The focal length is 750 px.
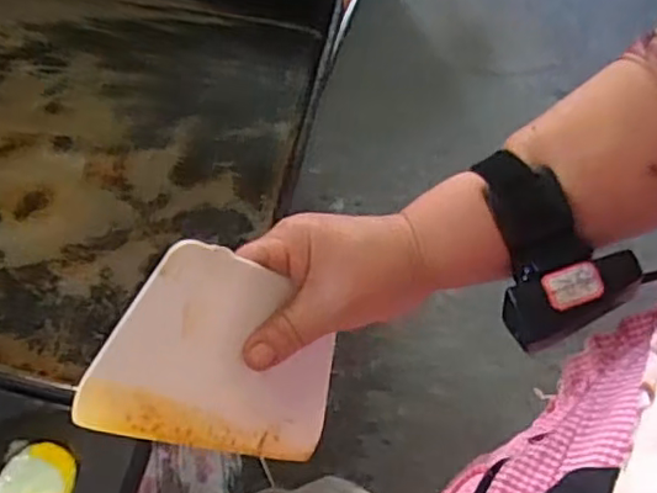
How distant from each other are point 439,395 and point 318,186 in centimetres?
56.1

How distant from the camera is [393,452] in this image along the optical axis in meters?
1.299

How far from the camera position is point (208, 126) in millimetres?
650

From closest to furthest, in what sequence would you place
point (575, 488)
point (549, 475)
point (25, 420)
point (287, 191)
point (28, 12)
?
point (575, 488) < point (549, 475) < point (25, 420) < point (287, 191) < point (28, 12)

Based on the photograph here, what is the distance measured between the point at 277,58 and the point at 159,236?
0.676ft

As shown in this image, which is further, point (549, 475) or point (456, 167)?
point (456, 167)

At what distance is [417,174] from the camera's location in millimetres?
1692

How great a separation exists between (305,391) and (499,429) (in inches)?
40.24

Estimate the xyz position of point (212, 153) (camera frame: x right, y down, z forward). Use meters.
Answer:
(-0.099, -0.080, 0.636)

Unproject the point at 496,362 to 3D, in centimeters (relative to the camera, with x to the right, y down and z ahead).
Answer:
(30.7, 21.4, 137.1)

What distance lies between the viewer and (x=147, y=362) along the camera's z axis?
1.148ft

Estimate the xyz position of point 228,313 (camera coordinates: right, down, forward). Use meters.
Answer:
(-0.051, 0.034, 0.377)

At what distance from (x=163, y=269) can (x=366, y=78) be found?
157.1 cm

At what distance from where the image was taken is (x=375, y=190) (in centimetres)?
166.5

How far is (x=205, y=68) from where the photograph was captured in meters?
0.684

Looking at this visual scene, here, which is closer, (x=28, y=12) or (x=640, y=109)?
(x=640, y=109)

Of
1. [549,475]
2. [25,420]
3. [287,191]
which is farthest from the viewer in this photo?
[287,191]

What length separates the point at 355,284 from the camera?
374 mm

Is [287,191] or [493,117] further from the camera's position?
[493,117]

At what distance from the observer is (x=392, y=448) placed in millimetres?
1300

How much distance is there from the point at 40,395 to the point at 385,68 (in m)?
1.513

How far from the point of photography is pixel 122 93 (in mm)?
669

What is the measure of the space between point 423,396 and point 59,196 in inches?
34.49
